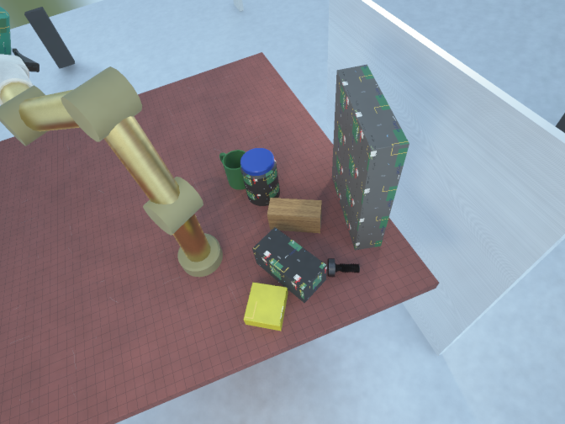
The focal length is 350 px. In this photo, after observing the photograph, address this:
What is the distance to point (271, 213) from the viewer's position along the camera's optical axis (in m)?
0.77

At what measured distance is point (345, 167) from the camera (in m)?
0.71

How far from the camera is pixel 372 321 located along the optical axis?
1.59m

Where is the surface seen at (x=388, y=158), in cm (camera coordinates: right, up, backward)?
(16.1, 8.1, -54.8)

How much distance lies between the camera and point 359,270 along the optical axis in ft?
2.33

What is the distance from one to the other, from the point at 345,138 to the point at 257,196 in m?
0.25

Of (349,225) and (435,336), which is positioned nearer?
(349,225)

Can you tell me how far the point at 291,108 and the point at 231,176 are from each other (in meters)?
0.34

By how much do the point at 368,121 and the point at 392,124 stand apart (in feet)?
0.12

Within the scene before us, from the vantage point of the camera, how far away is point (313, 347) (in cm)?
153.9

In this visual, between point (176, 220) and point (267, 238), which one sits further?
point (267, 238)

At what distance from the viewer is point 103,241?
83.1 centimetres

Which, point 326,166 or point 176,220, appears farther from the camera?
point 326,166

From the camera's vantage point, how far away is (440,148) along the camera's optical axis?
0.99 m

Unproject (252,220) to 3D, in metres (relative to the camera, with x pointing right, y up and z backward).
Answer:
(-0.071, -0.021, -0.832)

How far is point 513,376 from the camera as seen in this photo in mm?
1430

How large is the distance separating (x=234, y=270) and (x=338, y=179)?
0.31 meters
